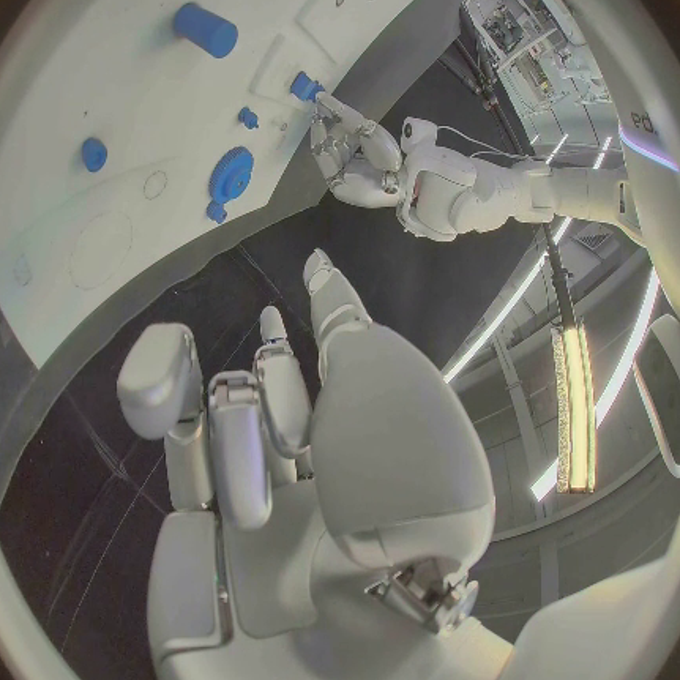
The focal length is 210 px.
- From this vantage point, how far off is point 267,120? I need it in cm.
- 19.2 centimetres
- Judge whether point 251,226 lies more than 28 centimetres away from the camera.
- yes
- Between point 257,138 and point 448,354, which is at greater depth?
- point 448,354
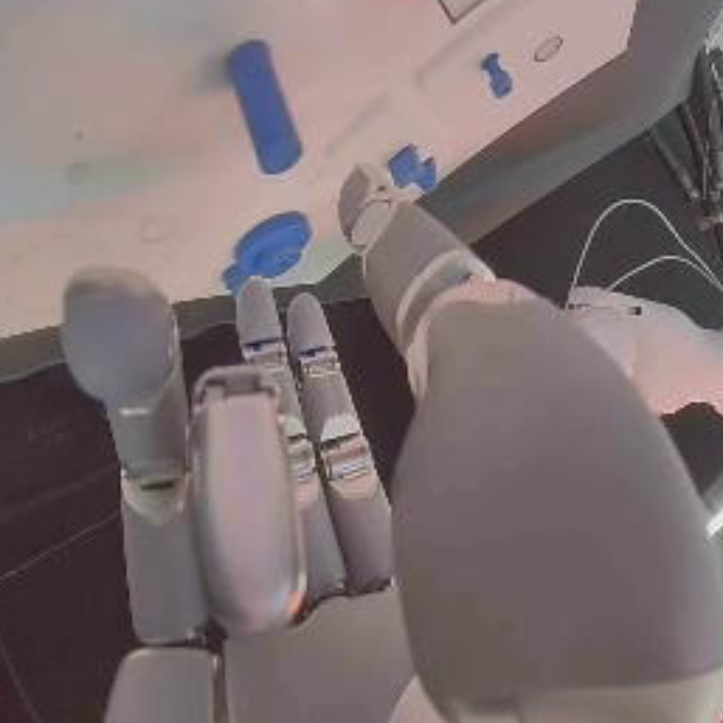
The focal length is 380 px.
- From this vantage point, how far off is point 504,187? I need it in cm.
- 50.3 centimetres
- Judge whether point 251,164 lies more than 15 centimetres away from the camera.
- yes
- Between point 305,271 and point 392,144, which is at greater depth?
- point 305,271
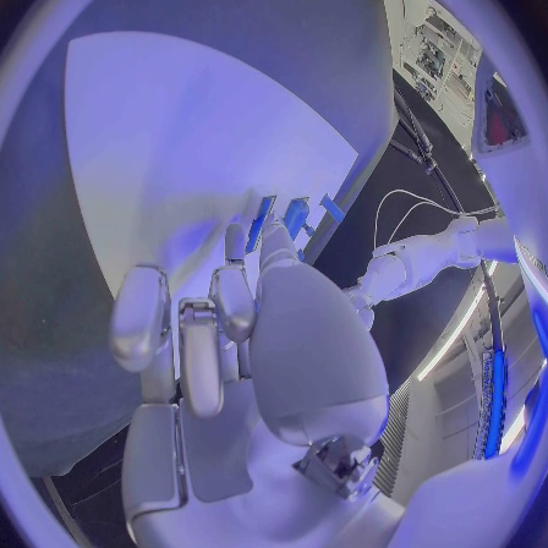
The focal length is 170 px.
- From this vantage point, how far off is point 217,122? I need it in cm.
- 7.0 centimetres
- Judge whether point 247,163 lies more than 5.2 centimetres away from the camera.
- yes
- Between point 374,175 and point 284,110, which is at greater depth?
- point 374,175
